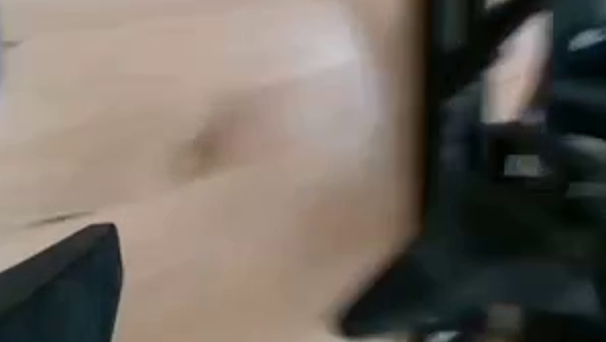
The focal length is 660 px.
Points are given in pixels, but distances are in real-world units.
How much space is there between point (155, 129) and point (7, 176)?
0.276ft

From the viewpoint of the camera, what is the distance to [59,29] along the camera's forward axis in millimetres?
315

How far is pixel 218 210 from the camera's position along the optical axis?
41.3 centimetres

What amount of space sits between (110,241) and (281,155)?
34.3cm

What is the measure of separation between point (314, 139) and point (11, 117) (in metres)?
0.212

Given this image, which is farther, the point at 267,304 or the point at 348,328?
the point at 267,304

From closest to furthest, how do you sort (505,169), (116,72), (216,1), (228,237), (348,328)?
1. (348,328)
2. (505,169)
3. (116,72)
4. (216,1)
5. (228,237)

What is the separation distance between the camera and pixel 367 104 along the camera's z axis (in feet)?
1.630

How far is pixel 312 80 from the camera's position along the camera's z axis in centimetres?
44.9

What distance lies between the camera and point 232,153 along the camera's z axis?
1.349 ft

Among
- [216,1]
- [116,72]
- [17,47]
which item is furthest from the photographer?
[216,1]

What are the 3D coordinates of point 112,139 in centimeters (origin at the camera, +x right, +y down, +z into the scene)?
(-10.1, -1.7, 34.9)

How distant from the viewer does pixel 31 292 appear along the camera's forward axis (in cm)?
7.8

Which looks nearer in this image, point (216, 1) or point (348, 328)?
point (348, 328)

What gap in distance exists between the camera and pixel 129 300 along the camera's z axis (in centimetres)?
37.9

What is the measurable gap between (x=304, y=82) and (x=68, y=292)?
1.204 feet

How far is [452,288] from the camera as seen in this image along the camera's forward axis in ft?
0.753

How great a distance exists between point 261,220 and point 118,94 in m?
0.139

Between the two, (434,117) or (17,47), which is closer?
(17,47)

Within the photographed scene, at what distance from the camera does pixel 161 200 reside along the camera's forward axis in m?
0.380

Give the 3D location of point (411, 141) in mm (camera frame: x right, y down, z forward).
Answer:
(89, -25, 550)

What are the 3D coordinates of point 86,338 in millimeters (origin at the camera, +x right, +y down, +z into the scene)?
(-30, 23, 91)

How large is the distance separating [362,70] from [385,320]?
0.942ft
